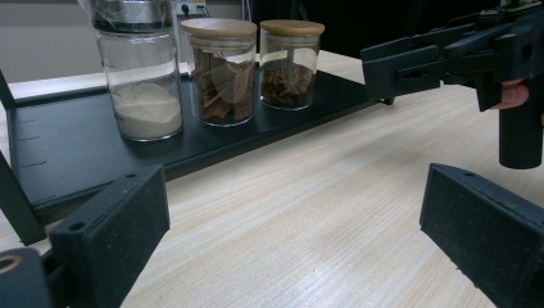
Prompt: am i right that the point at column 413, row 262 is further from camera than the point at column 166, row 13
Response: no

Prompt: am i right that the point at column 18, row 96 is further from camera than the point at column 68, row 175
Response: yes

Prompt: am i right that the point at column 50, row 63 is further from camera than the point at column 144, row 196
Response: yes

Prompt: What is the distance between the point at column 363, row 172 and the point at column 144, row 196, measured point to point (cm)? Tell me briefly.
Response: About 19.6 cm, straight-line.

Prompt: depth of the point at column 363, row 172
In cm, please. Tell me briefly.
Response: Maybe 23.3 cm.

